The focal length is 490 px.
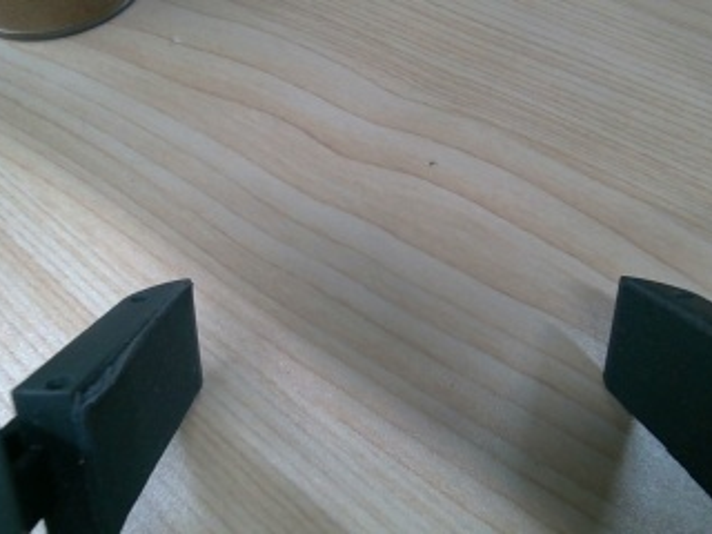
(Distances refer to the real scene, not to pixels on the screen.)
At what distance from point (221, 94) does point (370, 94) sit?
50 millimetres

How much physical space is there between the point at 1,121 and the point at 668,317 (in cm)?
18.7

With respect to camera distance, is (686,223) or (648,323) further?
(686,223)

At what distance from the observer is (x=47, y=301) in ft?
0.41

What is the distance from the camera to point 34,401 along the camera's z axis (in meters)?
0.06

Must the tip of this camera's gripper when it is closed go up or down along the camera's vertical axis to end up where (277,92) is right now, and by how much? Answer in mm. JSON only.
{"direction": "up", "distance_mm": 65}

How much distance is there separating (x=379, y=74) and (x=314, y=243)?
0.07m

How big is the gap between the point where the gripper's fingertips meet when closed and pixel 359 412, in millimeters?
28

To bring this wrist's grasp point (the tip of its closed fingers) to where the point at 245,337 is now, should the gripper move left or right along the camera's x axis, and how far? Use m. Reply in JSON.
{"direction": "left", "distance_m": 0.036}

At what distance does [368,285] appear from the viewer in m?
0.13

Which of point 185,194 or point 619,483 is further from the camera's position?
point 185,194

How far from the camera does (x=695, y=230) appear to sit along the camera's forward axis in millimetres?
136

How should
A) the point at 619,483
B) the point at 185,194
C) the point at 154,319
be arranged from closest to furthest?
the point at 154,319
the point at 619,483
the point at 185,194

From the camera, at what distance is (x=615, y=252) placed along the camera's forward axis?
5.22 inches

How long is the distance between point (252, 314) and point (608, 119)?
129 mm

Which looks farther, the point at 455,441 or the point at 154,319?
the point at 455,441

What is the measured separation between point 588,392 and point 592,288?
0.096 feet

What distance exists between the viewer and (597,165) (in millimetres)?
147

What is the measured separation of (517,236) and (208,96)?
109 millimetres

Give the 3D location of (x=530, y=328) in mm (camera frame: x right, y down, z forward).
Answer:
(44, 15, 121)

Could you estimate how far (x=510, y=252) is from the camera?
13.3cm

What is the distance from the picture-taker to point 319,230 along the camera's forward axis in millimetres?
135

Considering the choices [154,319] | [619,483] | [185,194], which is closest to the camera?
[154,319]

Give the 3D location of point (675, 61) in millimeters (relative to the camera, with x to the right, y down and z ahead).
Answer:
(115, -74, 172)

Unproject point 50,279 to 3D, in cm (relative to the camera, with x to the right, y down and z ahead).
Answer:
(-8.0, 0.3, 12.7)

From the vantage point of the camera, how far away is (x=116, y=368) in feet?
0.21

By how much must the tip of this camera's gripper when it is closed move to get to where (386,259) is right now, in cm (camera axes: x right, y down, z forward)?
(-0.1, -0.9, 1.9)
